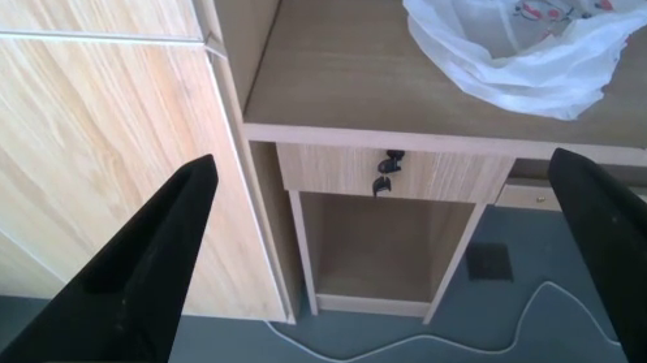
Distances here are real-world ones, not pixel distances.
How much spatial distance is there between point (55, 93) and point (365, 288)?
29.91 inches

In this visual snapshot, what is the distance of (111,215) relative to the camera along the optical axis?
70.7 centimetres

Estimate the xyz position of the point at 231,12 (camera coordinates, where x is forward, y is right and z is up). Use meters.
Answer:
(0.427, -0.092, 0.169)

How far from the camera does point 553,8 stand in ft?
1.95

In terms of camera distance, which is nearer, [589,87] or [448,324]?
[589,87]

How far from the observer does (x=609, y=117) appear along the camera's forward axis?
48.4cm

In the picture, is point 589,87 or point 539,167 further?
point 539,167

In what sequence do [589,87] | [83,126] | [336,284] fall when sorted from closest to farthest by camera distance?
1. [589,87]
2. [83,126]
3. [336,284]

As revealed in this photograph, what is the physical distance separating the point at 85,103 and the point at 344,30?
33.8 cm

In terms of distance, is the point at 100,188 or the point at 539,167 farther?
the point at 100,188

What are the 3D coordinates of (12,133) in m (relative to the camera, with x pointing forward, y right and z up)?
(0.547, -0.391, 0.061)

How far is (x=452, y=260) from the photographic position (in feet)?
2.62

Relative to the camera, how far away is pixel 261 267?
818 millimetres

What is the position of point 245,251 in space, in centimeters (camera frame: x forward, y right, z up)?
(76.5, -13.9, -12.6)

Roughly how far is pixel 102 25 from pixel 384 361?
91.9cm

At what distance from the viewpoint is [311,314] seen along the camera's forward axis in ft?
3.60

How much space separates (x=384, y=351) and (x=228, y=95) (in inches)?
31.83

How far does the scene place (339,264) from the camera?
106.2 centimetres

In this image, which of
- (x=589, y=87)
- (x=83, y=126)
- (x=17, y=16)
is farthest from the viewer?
(x=83, y=126)

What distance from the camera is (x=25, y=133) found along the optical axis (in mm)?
547

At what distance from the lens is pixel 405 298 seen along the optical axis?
100.5 centimetres

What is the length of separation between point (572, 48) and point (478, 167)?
0.17 meters

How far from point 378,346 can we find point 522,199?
2.021ft
